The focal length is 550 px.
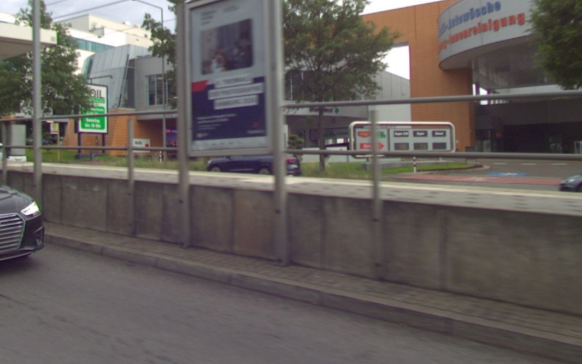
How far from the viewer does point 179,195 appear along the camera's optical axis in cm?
676

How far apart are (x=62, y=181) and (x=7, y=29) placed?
16.5 ft

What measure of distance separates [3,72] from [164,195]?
4427cm

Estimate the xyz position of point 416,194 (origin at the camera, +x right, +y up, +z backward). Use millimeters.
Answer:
(1285, -118, -5913)

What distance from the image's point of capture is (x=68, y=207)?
8172mm

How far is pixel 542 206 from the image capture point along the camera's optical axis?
4.74 meters

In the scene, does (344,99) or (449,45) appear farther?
(449,45)

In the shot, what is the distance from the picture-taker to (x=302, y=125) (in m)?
72.5

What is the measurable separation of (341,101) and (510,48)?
172 ft

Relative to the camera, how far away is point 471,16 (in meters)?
50.8

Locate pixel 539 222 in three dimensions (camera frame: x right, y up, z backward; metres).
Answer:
(1.88, -0.29, -4.50)

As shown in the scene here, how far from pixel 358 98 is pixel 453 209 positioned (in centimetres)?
131

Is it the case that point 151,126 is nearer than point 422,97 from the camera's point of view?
No

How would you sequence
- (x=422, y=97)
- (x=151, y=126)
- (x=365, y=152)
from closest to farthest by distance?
(x=422, y=97)
(x=365, y=152)
(x=151, y=126)

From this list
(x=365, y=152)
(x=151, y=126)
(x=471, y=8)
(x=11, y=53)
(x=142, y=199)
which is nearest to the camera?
(x=365, y=152)

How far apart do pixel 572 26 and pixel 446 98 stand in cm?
2178

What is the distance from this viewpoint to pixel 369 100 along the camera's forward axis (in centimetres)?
514

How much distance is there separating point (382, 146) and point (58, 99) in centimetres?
4598

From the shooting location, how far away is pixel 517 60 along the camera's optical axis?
5934 cm

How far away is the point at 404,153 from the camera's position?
16.5ft

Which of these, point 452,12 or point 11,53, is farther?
point 452,12

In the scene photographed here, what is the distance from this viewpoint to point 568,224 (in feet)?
14.4

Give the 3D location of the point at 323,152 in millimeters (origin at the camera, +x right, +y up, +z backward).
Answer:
(305, 292, -5495)
